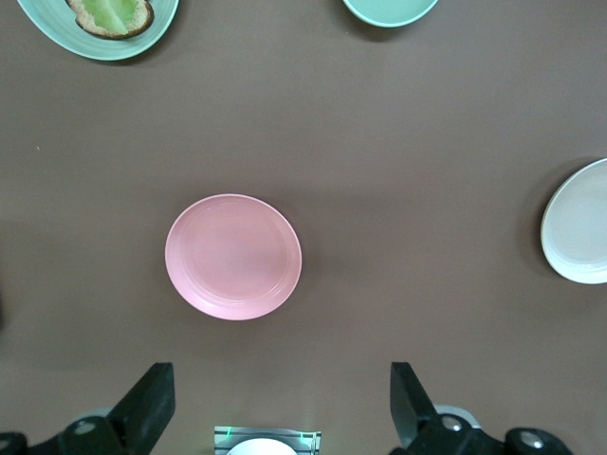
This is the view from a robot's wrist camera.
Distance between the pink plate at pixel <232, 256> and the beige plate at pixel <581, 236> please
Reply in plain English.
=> About 53.4 cm apart.
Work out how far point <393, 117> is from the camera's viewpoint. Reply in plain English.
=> Looks like 50.3 cm.
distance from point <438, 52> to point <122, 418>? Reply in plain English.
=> Just about 52.2 cm.
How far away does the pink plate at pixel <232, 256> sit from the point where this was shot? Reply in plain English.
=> It's roughly 56.0 cm from the lens.
